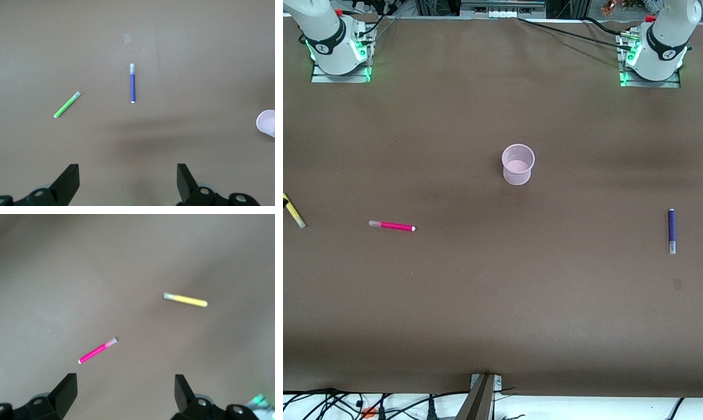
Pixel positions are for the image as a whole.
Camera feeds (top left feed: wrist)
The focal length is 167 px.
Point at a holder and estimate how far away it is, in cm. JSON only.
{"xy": [266, 122], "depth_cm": 53.7}
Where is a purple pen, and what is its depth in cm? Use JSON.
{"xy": [132, 83], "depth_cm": 56.4}
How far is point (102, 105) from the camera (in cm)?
58.9
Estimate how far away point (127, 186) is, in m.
0.627
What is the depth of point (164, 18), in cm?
52.9
